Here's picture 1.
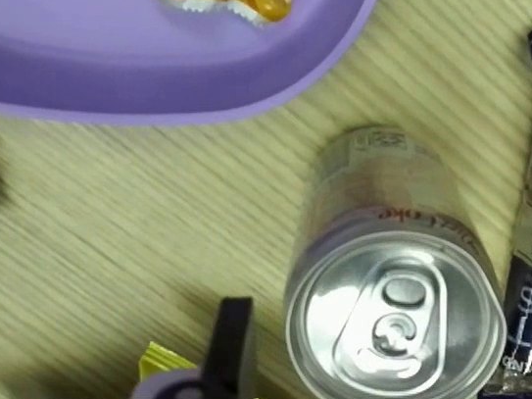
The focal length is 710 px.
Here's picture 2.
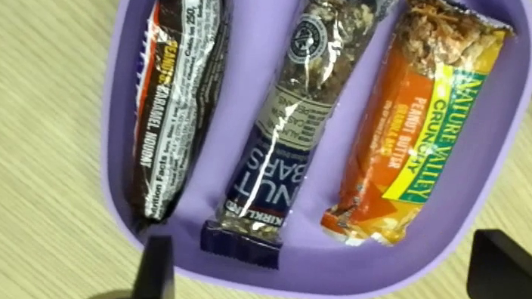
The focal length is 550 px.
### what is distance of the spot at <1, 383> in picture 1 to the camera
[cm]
It's about 31.5 cm away.

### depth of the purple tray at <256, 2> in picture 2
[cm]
Roughly 25.7 cm from the viewpoint.

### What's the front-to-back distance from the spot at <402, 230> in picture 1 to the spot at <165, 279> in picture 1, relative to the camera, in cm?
The spot at <165, 279> in picture 1 is farther by 12.4 cm.

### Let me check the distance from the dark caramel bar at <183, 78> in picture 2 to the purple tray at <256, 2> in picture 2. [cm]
About 4.8 cm.

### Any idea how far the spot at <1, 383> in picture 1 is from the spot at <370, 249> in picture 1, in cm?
~21.4 cm

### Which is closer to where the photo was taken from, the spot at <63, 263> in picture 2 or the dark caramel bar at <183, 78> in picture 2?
The dark caramel bar at <183, 78> in picture 2 is closest.

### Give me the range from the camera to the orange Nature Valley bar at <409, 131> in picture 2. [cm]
It's roughly 25.5 cm from the lens.

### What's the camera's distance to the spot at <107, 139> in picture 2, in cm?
I'd say 24.8 cm.

